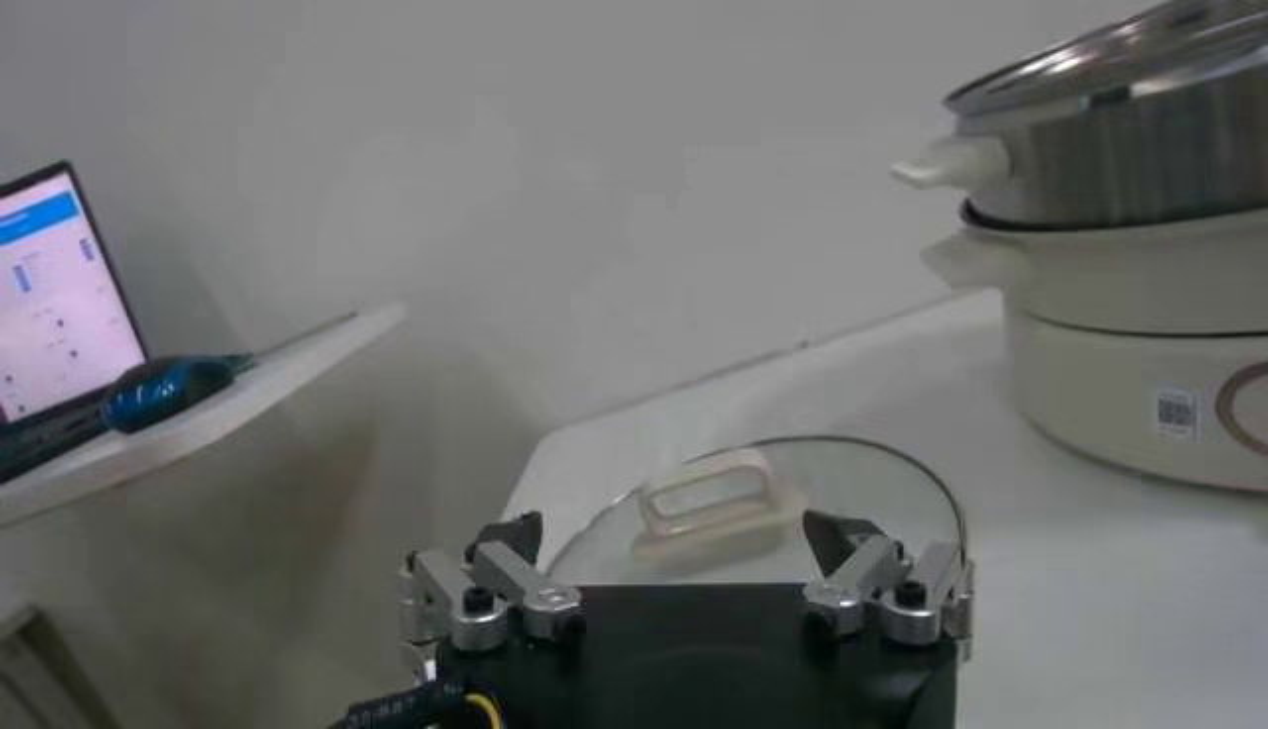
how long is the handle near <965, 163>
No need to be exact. It measures roughly 0.06 m.
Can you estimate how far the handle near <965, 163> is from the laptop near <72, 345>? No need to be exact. Approximately 0.87 m.
